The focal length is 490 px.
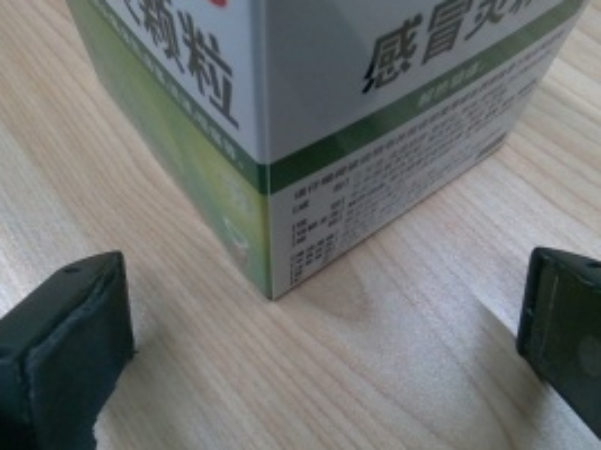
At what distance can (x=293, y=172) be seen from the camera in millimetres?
71

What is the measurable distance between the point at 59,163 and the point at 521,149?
0.388 feet

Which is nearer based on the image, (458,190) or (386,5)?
(386,5)

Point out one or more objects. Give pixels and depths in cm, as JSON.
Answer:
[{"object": "green carton", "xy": [316, 95], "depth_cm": 5.4}]

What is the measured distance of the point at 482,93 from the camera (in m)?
0.082

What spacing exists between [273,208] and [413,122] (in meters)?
0.024

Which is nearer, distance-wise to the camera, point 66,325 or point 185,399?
point 66,325

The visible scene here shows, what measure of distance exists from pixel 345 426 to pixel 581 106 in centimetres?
10.8

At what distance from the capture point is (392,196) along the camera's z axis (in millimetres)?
91

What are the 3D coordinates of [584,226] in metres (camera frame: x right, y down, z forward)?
(0.067, 0.000, 0.118)

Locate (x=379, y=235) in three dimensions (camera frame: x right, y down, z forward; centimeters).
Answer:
(1.8, 0.2, 11.4)

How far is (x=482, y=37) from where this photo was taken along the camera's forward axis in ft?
0.222

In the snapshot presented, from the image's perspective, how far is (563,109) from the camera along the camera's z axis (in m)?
0.137

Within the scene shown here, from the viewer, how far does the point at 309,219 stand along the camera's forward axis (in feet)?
0.266

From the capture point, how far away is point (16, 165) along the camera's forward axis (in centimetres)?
12.1

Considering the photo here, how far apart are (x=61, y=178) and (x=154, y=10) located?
2.98 inches

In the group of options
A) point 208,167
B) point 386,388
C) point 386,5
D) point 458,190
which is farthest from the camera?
point 458,190

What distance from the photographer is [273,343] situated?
0.330 ft
